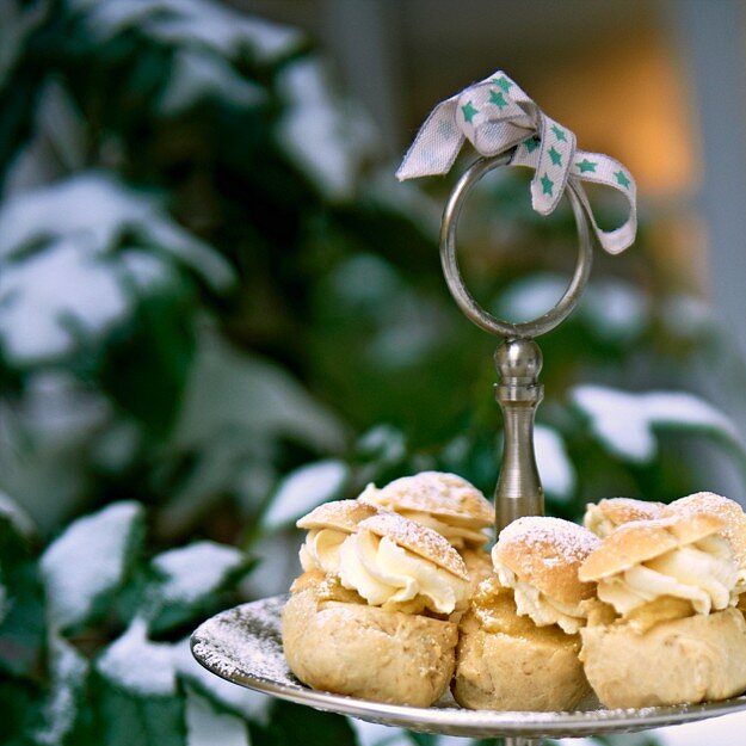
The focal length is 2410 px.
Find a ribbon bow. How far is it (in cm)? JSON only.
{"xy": [536, 149], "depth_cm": 82.4}
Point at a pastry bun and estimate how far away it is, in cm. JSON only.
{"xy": [368, 651], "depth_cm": 78.0}
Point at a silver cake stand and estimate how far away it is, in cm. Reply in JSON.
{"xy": [260, 666], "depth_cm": 81.2}
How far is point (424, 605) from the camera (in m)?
0.803
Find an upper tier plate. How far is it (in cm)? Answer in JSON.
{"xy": [269, 671], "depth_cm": 80.6}
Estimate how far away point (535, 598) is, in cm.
79.0
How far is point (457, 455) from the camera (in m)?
1.013
